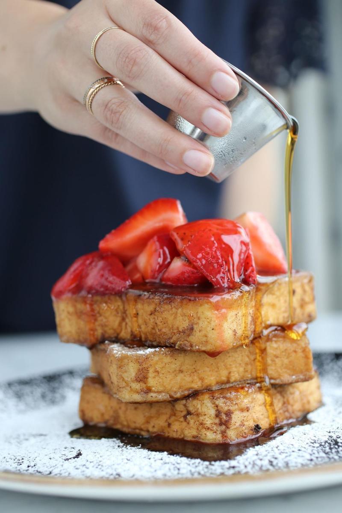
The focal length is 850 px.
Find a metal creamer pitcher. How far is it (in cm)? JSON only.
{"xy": [244, 128], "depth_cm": 34.1}
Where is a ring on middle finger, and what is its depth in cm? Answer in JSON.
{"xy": [98, 88], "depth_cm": 36.2}
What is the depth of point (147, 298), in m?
0.352
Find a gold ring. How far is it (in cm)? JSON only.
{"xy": [95, 41], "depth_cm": 35.3}
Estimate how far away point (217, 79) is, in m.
0.326
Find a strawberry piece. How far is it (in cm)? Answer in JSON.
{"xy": [143, 228], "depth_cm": 38.2}
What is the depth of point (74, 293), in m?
0.389
